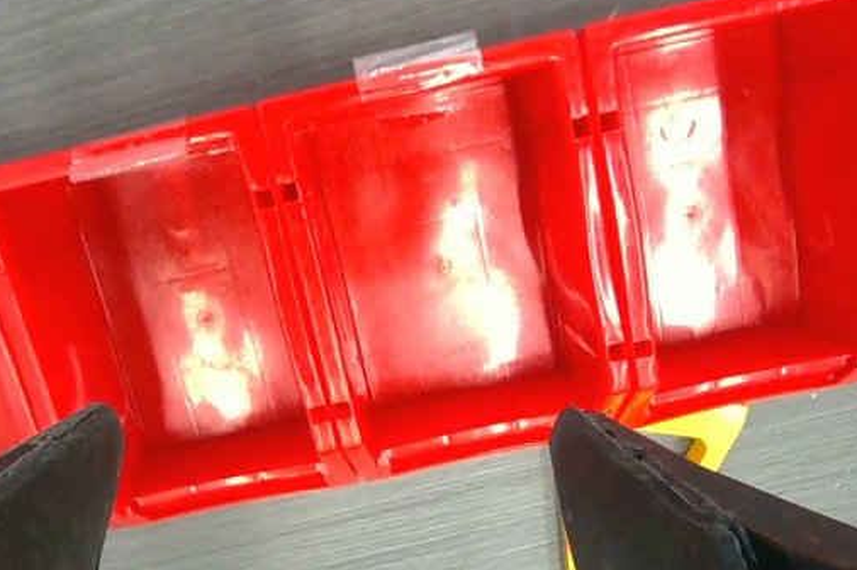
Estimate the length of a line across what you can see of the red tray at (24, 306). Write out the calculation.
Physical span ≈ 16.7 cm
Opposite edges: (294, 94), (378, 477)
Span in the image = √((378 - 294)² + (477 - 94)²) = 392 px
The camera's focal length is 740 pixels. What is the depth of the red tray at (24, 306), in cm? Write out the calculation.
Depth = focal length × physical span / span in the image = 740 × 16.7 / 392 = 31.5 cm
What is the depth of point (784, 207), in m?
0.351
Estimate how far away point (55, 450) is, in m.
0.114
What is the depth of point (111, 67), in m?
0.342
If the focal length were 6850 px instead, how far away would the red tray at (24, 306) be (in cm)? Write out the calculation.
Depth = focal length × physical span / span in the image = 6850 × 16.7 / 392 = 291.8 cm
